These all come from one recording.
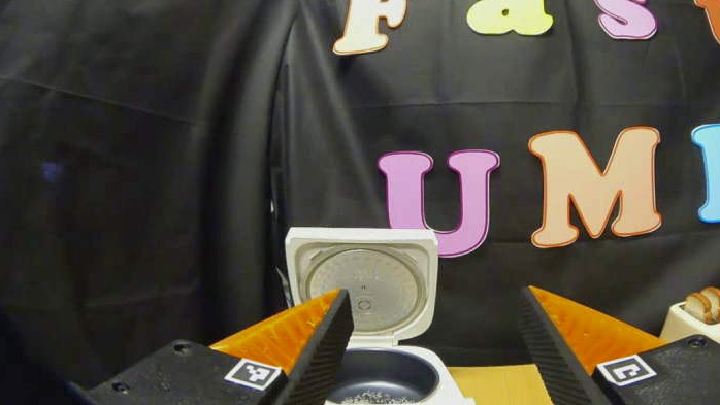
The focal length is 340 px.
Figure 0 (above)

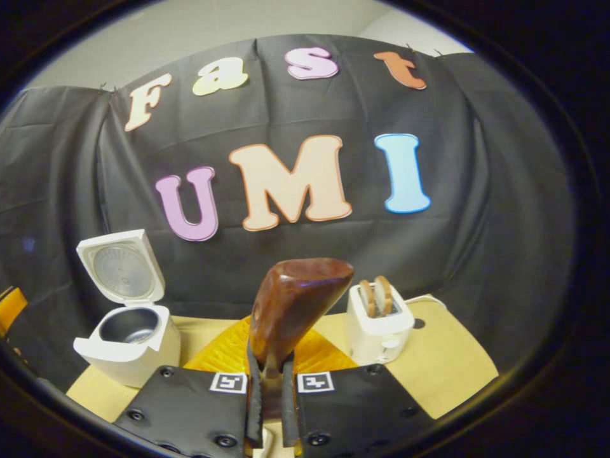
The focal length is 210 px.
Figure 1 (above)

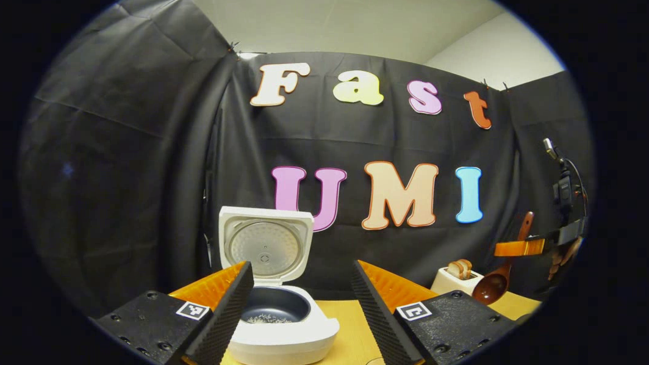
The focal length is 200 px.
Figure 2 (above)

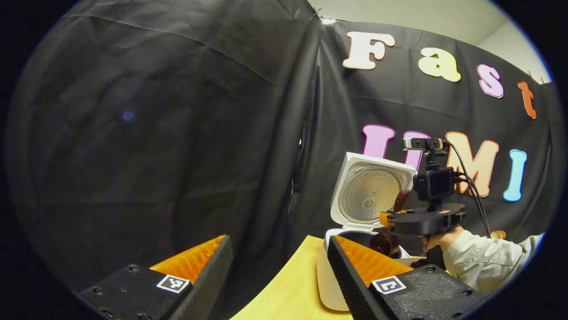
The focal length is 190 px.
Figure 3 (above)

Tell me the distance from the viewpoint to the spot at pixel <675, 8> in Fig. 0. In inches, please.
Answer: 18.3
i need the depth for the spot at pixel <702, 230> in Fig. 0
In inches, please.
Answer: 19.7
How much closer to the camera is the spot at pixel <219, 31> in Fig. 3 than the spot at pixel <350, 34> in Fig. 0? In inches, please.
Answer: 22.8
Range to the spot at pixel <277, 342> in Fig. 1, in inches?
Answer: 2.8
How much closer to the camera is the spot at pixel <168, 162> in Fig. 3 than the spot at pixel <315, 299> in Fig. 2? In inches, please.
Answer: 17.0
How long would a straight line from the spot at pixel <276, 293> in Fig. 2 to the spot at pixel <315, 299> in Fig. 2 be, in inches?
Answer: 17.2
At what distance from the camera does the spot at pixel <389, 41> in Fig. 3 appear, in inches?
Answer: 29.5
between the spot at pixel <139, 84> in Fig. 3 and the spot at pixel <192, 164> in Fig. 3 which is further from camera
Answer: spot at pixel <192, 164> in Fig. 3
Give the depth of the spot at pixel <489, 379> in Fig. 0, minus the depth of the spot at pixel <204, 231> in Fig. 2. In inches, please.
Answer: -5.8
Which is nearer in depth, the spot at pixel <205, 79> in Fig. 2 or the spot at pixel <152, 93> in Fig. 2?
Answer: spot at pixel <152, 93> in Fig. 2
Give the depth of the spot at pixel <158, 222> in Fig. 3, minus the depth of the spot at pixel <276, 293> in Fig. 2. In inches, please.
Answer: -4.5
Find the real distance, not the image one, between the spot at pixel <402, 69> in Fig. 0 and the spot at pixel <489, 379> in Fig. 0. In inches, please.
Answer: 35.8
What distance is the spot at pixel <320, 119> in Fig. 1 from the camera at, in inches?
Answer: 23.3
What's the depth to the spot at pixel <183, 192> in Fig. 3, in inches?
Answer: 14.8
